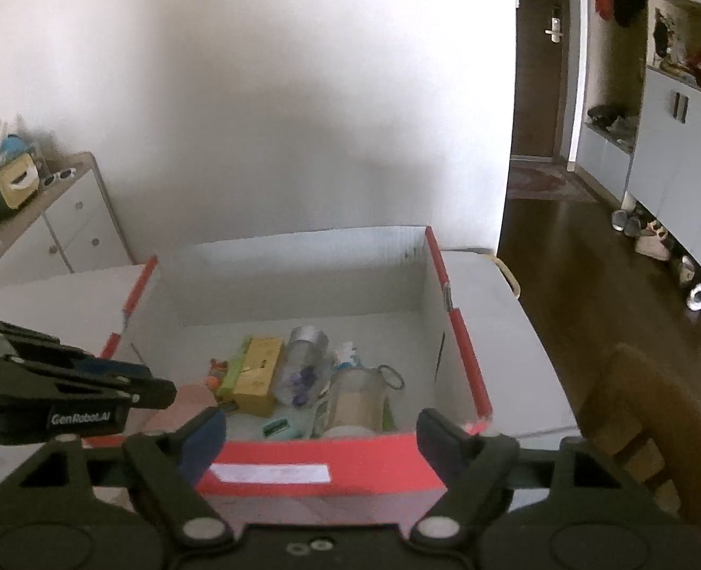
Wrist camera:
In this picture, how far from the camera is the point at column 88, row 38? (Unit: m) 0.809 metres
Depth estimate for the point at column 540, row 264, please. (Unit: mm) 1768 millimetres
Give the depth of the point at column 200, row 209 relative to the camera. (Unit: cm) 120.8 centimetres
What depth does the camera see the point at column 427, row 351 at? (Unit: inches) 15.4 inches
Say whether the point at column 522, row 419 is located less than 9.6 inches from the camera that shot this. nope
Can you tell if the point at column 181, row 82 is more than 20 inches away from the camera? yep
